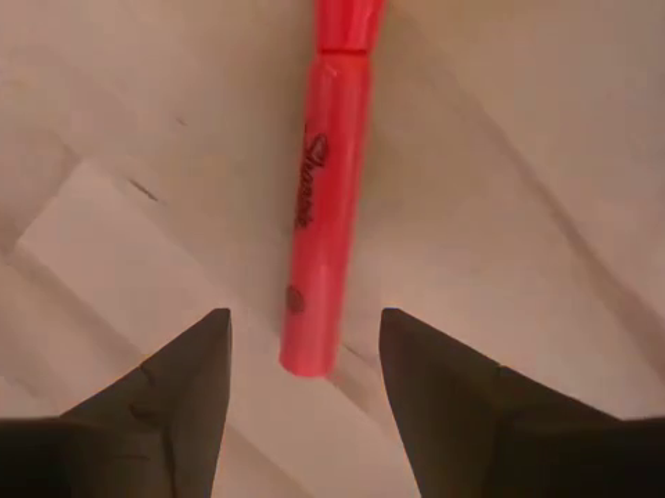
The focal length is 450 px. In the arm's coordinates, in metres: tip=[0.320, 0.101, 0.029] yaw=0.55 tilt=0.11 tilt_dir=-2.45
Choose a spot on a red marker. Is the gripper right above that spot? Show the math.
Red marker: at (333, 223)
Going straight down, the gripper lands at: (311, 284)
Error right in the picture ≈ 0.005 m
Error up in the picture ≈ 0.019 m
Picture right, in the arm's axes = (cos(yaw), sin(yaw)) = (cos(0.55), sin(0.55)) = (0.853, 0.523)
Picture up, in the arm's axes = (-sin(yaw), cos(yaw)) = (-0.523, 0.853)
Move = error right * picture right + error up * picture up = 0.005 * (0.853, 0.523) + 0.019 * (-0.523, 0.853) = (-0.006, 0.019) m
New position = tip + move = (0.320, 0.101) + (-0.006, 0.019) = (0.314, 0.120) m
Length of the move = sqrt((-0.006)^2 + 0.019^2) = 0.01992 m
Lined up (within 0.02 m)? 0.01992 < 0.02, so yes
